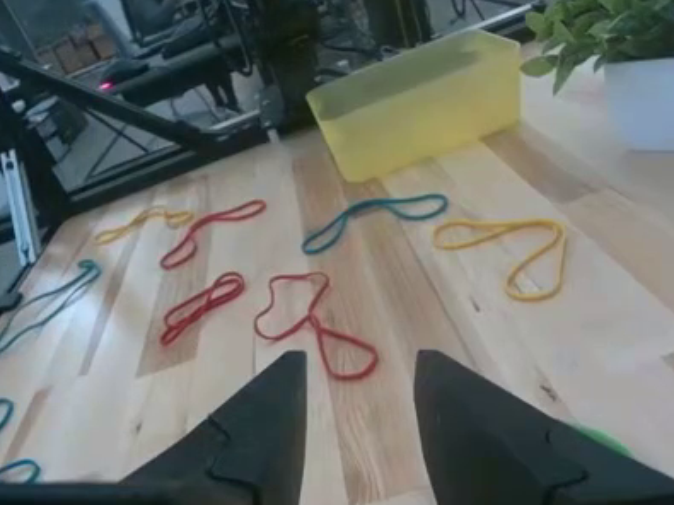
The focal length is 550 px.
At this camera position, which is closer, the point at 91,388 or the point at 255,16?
the point at 91,388

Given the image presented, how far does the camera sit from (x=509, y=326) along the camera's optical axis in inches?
11.95

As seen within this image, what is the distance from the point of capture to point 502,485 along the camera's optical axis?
69 millimetres

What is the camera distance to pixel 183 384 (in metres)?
0.35

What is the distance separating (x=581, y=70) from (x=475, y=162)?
0.19 metres

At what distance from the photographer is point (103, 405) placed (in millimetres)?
359

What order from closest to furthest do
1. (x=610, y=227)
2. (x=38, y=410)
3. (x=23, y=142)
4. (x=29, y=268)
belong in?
(x=610, y=227), (x=38, y=410), (x=29, y=268), (x=23, y=142)

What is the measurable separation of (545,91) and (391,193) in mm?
205

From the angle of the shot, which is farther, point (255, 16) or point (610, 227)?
point (255, 16)

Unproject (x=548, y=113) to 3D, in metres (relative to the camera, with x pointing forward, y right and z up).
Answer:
(0.511, 0.189, 0.124)

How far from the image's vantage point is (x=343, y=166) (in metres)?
0.51

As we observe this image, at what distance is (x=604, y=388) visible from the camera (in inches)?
9.91

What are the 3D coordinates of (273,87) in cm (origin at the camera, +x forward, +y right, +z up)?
(70.3, -8.0, 20.6)

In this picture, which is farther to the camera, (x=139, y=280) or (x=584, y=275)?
(x=139, y=280)

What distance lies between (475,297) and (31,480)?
287 mm

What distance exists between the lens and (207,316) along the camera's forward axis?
41.0 cm

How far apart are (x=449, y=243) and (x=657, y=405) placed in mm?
177

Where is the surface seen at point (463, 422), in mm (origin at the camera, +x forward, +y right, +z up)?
(80, 18, -25)

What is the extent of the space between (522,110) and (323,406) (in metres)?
0.37

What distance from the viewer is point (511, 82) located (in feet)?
1.61

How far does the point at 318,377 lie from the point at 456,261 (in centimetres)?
12.1

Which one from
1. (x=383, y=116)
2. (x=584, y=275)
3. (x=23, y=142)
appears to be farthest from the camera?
(x=23, y=142)

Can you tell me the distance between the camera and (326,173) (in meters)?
0.56
